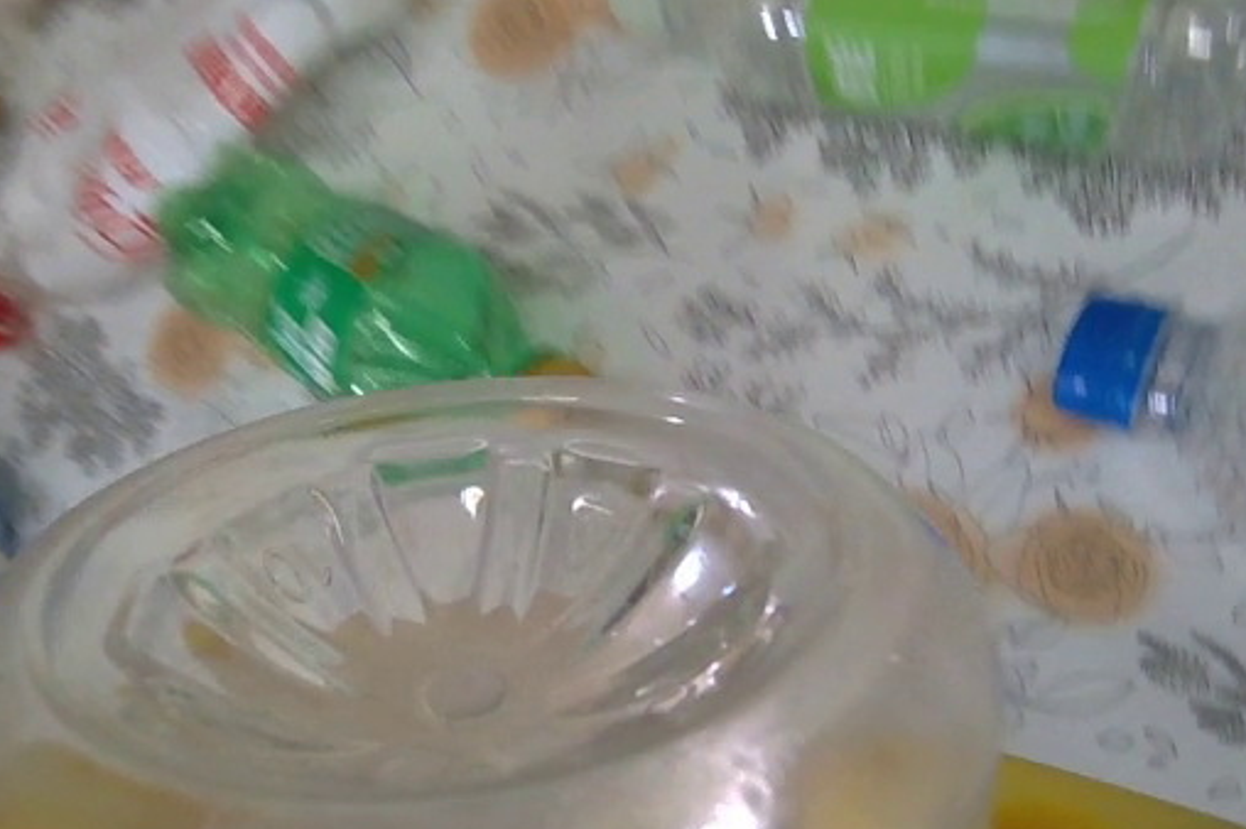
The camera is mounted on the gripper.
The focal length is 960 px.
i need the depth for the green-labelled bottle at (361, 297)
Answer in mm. Approximately 263 mm
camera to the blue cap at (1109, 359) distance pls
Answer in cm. Approximately 20.9 cm
